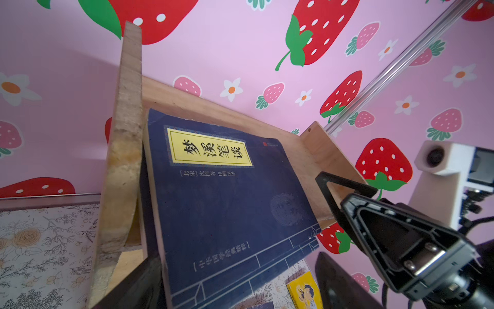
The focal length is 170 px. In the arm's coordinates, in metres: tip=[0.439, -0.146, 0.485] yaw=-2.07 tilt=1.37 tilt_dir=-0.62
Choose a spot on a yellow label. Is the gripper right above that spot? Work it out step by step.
Yellow label: pixel (196, 148)
Spot straight below the gripper: (216, 279)
Gap right in the picture ≈ -0.037 m
Gap up in the picture ≈ 0.084 m
Picture right, in the arm's axes = (cos(yaw), sin(yaw)) = (cos(-2.07), sin(-2.07)) = (-0.479, -0.878)
Picture up, in the arm's axes = (-sin(yaw), cos(yaw)) = (0.878, -0.479)
Move = gap right · picture right + gap up · picture up = -0.037 · (-0.479, -0.878) + 0.084 · (0.878, -0.479) = (0.091, -0.008) m
Goal = tip + move = (0.439, -0.146) + (0.091, -0.008) = (0.530, -0.154) m
Length of the move = √(0.091² + (-0.008)²) = 0.091 m
Lined up (within 0.02 m)? 0.091 ≥ 0.02, so no
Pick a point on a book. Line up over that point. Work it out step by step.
Book: pixel (237, 226)
Spot straight below the gripper: (216, 279)
Gap right in the picture ≈ 0.014 m
Gap up in the picture ≈ 0.037 m
Picture right, in the arm's axes = (cos(yaw), sin(yaw)) = (cos(-2.07), sin(-2.07)) = (-0.479, -0.878)
Picture up, in the arm's axes = (-sin(yaw), cos(yaw)) = (0.878, -0.479)
Move = gap right · picture right + gap up · picture up = 0.014 · (-0.479, -0.878) + 0.037 · (0.878, -0.479) = (0.026, -0.030) m
Goal = tip + move = (0.439, -0.146) + (0.026, -0.030) = (0.465, -0.176) m
Length of the move = √(0.026² + (-0.030)²) = 0.040 m
Lined up before moving (within 0.02 m)? 0.040 ≥ 0.02, so no
